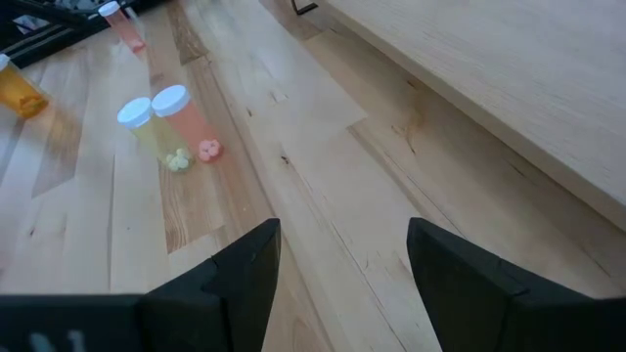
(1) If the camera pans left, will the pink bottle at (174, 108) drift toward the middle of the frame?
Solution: yes
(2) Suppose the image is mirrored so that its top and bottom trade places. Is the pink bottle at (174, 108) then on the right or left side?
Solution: left
